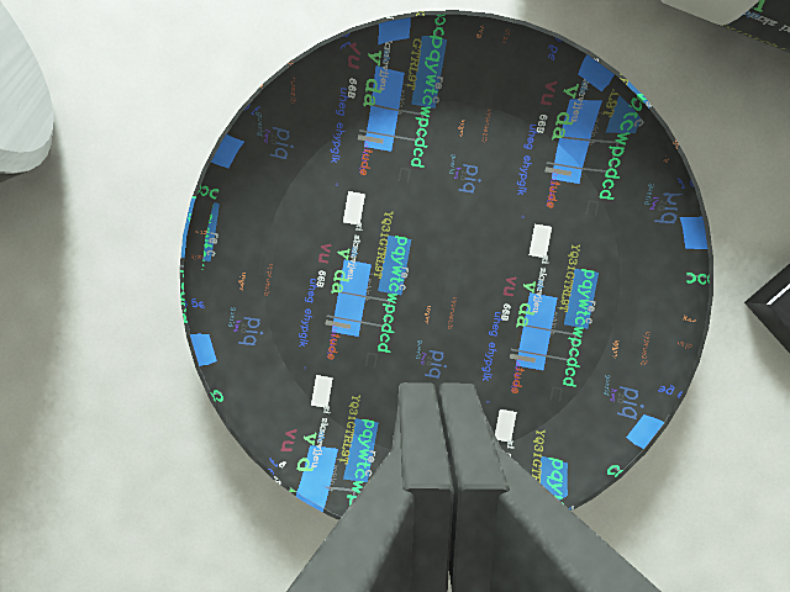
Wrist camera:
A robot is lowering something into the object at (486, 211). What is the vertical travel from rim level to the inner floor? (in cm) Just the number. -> 1.4
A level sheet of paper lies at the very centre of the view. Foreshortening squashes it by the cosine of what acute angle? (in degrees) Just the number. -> 3
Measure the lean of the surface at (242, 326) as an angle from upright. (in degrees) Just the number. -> 65
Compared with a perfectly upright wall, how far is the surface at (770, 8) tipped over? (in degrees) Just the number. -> 8
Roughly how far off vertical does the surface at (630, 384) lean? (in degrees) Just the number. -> 63
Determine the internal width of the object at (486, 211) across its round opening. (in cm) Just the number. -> 14.7
